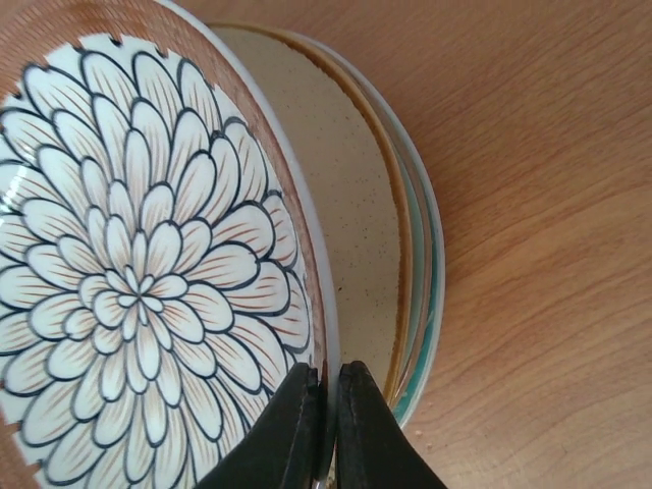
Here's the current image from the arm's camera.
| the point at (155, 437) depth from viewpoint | 170 mm |
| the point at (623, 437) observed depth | 139 mm |
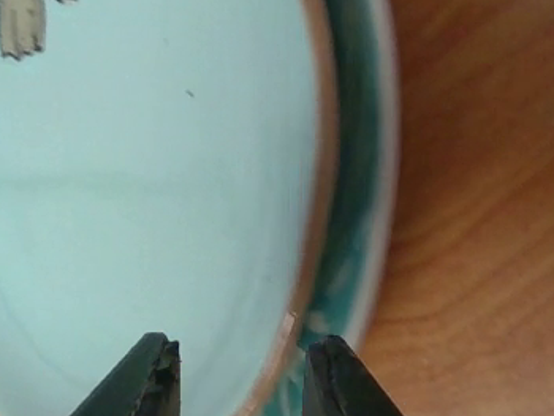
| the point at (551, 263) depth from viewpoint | 120 mm |
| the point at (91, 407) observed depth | 67 mm |
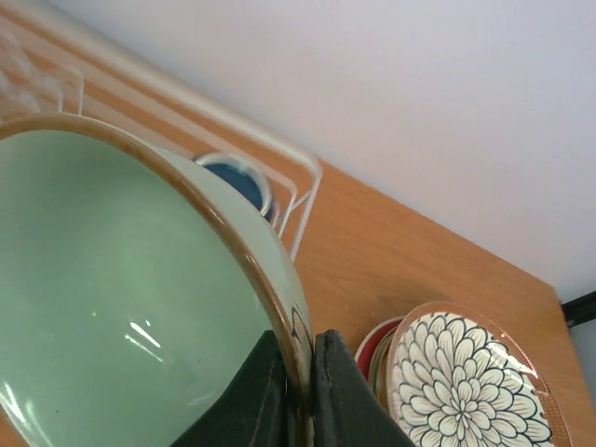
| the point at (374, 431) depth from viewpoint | 51 mm |
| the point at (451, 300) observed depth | 498 mm |
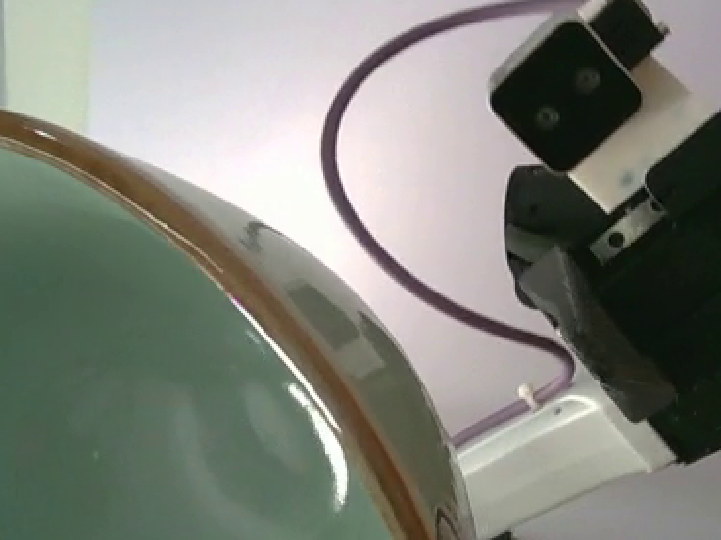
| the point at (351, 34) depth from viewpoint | 746 mm |
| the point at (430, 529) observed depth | 72 mm |
